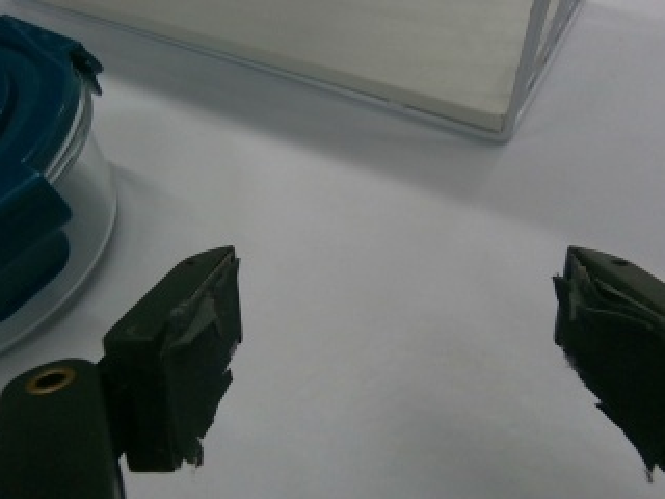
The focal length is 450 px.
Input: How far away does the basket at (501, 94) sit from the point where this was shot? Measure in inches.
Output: Somewhere near 8.4 inches.
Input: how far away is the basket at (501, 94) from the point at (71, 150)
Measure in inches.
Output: I'd say 7.2 inches.
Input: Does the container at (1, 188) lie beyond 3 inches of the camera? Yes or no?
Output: yes
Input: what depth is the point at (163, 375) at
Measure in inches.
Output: Close to 2.7 inches.
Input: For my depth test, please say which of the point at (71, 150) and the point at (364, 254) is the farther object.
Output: My answer is the point at (364, 254).
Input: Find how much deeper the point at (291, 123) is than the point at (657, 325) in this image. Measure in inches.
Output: Around 6.9 inches, I think.
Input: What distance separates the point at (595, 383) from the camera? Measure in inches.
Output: The point at (595, 383) sits about 3.2 inches away.
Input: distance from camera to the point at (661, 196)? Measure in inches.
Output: Around 7.4 inches.
